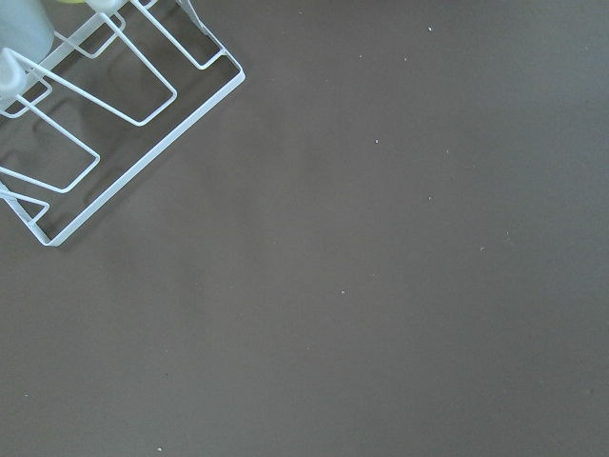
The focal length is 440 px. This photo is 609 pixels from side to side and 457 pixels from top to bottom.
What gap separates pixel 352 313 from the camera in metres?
0.372

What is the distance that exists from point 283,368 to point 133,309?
5.42 inches

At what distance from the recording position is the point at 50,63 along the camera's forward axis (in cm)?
39.5

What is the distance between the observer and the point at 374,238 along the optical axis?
0.376 metres

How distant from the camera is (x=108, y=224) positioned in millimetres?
387

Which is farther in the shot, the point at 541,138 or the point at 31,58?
the point at 541,138

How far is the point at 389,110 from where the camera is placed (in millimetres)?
383

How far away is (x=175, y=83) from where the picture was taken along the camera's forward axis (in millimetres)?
393

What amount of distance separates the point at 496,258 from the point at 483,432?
0.468 ft

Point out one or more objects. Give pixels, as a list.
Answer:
- white wire rack (104,106)

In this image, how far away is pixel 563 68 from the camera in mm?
379

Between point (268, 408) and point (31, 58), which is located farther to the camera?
point (268, 408)

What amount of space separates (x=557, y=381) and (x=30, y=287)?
45.3 cm

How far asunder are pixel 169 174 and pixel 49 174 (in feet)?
0.356

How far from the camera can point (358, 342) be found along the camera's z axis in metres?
0.370

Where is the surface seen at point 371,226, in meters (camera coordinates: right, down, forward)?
(0.057, -0.004, 0.377)

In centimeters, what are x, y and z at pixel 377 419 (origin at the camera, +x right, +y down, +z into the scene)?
(6.0, 15.5, 36.5)
